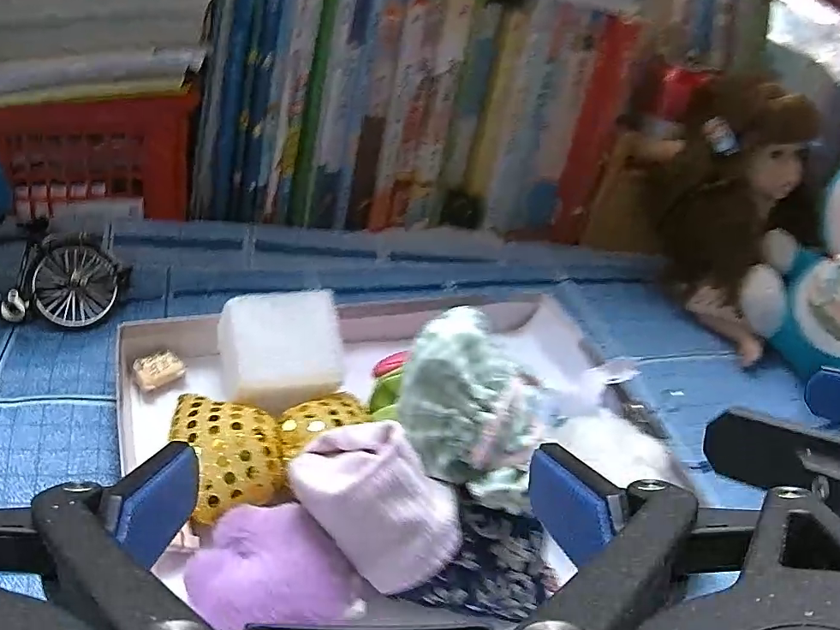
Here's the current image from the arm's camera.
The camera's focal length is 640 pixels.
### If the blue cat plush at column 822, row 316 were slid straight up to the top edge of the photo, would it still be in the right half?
yes

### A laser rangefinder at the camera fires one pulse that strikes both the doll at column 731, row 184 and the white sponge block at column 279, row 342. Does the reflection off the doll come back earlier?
no

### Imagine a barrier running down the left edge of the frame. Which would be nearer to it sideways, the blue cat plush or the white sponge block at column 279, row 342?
the white sponge block

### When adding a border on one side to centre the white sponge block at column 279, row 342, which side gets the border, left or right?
left

